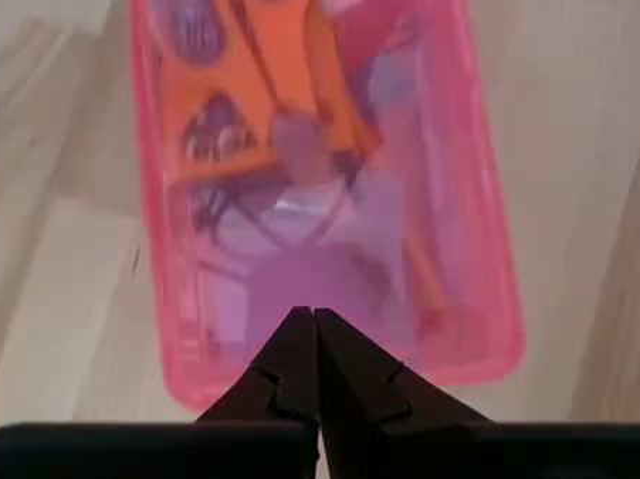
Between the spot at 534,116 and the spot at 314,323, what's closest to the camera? The spot at 314,323
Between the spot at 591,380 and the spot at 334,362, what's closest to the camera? The spot at 334,362
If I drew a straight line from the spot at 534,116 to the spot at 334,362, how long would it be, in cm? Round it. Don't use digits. Eighteen centimetres
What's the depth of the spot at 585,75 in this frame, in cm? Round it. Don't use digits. Twenty-two centimetres
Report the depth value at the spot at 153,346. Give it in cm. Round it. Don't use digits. Twenty centimetres
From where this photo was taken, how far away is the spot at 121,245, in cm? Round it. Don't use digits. Twenty centimetres
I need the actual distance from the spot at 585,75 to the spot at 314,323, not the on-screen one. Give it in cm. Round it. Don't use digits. Twenty centimetres
